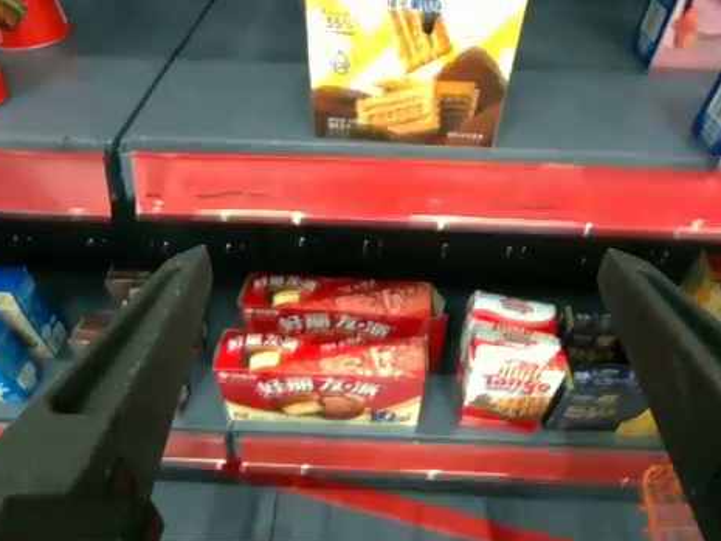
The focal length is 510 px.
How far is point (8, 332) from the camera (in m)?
0.631
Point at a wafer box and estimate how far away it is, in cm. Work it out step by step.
Location: (411, 55)
Opposite edges: (310, 72), (510, 72)
Size in pixels = 510 - 310 = 200 px
Actual size ≈ 11.8 cm
Distance = focal length × actual size / size in pixels = 510 × 11.8 / 200 = 30.1 cm
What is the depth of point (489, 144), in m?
0.333
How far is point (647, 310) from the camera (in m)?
0.105
